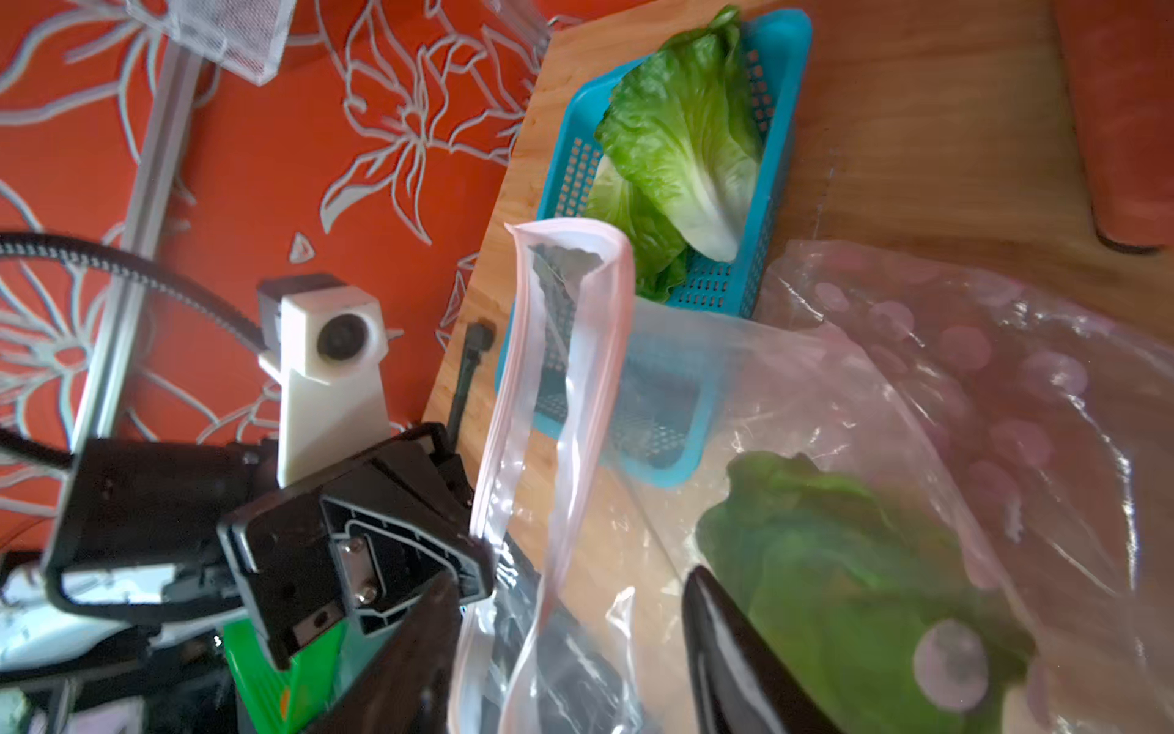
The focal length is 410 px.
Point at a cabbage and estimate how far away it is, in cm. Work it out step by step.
Position in the image: (679, 139)
Endpoints: (607, 155), (756, 128)
Size in pixels = sqrt((756 - 607)**2 + (155 - 128)**2) = 151 px
Real size ~ 12.4 cm
Depth = focal length * real size / size in pixels = 410 * 12.4 / 151 = 33.7 cm
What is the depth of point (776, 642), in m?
0.147
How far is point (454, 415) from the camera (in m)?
0.705
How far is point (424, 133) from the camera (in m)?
0.697
